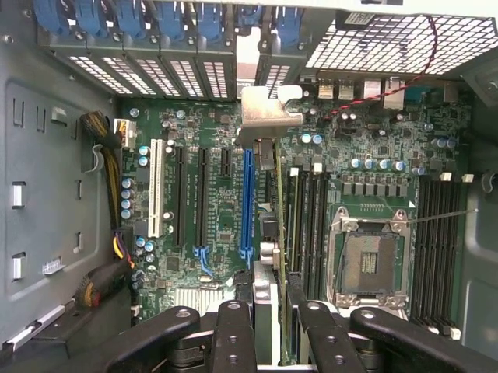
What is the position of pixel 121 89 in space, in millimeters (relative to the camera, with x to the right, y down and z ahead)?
(-103, -82, 249)

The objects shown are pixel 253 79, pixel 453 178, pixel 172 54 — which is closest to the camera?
pixel 172 54

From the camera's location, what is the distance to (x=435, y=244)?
0.934 feet

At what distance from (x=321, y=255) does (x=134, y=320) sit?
0.599 ft

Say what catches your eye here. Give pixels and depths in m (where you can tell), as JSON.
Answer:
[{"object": "square metal-framed CPU socket", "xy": [366, 260], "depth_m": 0.284}, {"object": "gpu", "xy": [267, 226]}, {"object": "motherboard", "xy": [218, 233], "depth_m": 0.281}]

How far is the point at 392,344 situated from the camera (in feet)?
0.301

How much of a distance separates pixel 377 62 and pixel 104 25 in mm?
183

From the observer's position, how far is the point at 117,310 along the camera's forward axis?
0.770ft

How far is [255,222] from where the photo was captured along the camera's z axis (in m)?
0.280

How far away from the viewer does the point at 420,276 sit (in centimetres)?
28.6

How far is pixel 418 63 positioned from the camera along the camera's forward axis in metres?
0.224

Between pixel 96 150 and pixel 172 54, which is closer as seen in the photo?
pixel 172 54

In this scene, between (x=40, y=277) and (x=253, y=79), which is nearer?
(x=40, y=277)

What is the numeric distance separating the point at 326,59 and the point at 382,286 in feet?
0.683

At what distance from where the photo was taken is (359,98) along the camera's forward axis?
261 millimetres

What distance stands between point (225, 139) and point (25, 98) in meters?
0.152

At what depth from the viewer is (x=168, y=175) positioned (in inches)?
10.88

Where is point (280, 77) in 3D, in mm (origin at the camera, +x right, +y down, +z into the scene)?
(22, -76, 207)
